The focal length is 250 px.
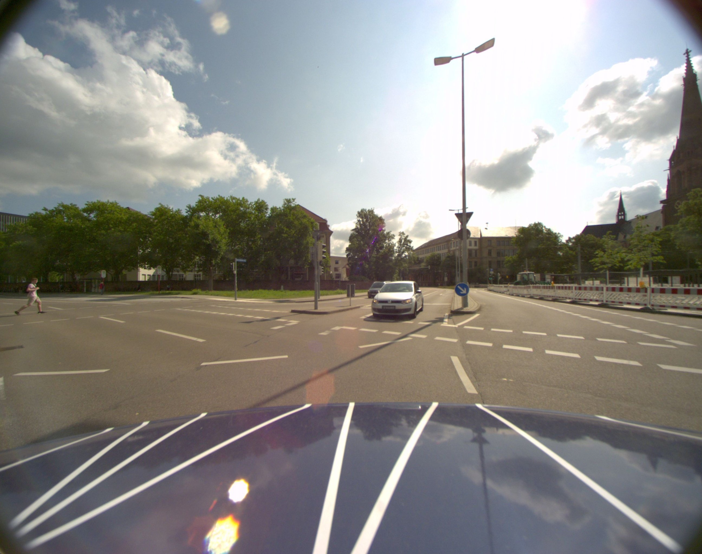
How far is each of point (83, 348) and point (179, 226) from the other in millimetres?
48864

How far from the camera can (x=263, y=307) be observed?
624 inches

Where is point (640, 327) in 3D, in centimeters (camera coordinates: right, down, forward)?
(924, 152, 790)

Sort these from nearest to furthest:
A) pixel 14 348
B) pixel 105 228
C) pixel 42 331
pixel 14 348, pixel 42 331, pixel 105 228

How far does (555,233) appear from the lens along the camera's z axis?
74416 millimetres

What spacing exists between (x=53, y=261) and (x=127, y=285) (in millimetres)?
11502

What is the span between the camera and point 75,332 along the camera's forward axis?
8430mm

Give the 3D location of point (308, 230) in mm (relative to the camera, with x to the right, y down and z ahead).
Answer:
(-9649, -10938, 54634)

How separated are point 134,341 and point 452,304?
1522cm

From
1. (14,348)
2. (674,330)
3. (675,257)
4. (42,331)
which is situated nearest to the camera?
(14,348)

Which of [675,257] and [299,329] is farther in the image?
[675,257]

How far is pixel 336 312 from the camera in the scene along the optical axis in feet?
37.4

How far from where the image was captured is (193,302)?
759 inches

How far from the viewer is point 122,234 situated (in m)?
44.8

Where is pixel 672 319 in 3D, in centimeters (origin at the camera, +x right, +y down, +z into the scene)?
(1281, 160, 987)

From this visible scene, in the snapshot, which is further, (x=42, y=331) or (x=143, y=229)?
(x=143, y=229)

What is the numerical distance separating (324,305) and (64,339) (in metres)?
12.2

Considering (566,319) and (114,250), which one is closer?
(566,319)

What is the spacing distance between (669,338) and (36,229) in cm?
7818

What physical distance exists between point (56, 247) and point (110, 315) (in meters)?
52.5

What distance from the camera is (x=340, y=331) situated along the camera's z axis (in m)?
7.61

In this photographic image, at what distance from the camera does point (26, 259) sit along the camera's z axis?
4657 cm

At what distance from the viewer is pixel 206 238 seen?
30.3m
